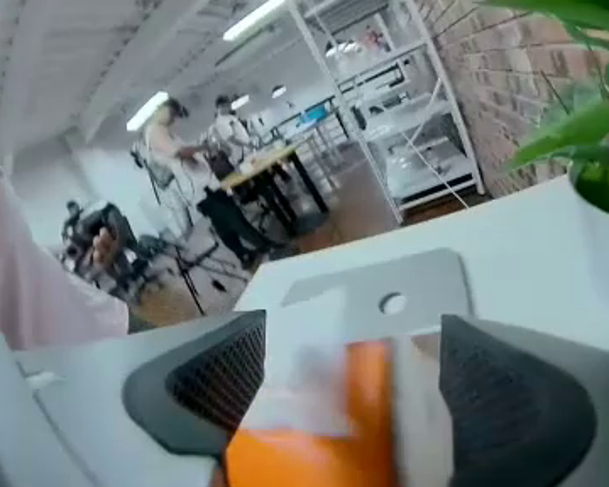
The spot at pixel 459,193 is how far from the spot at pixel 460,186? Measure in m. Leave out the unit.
0.053
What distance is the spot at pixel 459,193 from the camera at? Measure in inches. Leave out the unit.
49.1
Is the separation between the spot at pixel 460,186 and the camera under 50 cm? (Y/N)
N
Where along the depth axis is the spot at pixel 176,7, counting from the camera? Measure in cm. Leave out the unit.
178.7
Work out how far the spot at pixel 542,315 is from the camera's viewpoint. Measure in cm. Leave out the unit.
15.0
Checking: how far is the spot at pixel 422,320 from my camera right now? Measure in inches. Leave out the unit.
8.4
